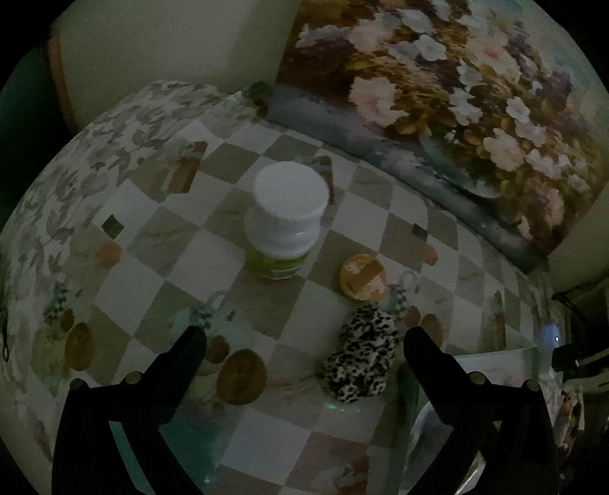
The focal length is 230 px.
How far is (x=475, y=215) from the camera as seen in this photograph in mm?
306

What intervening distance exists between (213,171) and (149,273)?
0.483ft

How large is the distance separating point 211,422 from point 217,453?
3.3cm

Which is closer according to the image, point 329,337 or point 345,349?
point 345,349

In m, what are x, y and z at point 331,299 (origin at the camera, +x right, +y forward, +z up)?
(0.027, 0.225, -0.037)

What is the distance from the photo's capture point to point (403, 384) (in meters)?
0.198

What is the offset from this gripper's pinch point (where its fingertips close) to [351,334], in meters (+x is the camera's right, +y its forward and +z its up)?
(0.041, 0.057, -0.027)

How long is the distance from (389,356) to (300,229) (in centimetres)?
13.7

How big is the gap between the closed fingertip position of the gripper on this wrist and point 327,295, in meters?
0.099

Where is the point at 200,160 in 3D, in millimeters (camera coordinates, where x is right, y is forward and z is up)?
(-135, 264, 131)

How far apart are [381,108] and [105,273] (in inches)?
15.54

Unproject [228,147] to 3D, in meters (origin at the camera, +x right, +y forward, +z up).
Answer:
(-0.104, 0.285, 0.159)

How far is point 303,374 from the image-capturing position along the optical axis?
0.624 ft

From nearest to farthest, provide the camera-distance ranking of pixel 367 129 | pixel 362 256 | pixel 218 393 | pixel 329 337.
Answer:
1. pixel 218 393
2. pixel 329 337
3. pixel 362 256
4. pixel 367 129

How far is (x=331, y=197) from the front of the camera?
0.919 ft

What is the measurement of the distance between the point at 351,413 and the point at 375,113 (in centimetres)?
36.3

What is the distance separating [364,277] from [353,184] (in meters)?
0.142

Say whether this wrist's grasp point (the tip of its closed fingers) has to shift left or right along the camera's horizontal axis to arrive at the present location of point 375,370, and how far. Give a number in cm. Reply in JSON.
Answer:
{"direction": "right", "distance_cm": 6.3}

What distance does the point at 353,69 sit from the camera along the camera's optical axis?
231 millimetres

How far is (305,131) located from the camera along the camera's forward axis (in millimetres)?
324

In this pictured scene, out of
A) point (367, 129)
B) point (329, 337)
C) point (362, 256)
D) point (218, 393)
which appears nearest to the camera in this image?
point (218, 393)

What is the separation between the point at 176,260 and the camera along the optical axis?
20.8 centimetres

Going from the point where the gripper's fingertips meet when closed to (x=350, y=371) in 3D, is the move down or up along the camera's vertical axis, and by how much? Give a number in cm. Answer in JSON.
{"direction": "down", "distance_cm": 5.3}

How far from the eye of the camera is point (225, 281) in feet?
0.694

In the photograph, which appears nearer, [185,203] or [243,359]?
[243,359]

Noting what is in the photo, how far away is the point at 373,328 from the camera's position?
7.30 inches
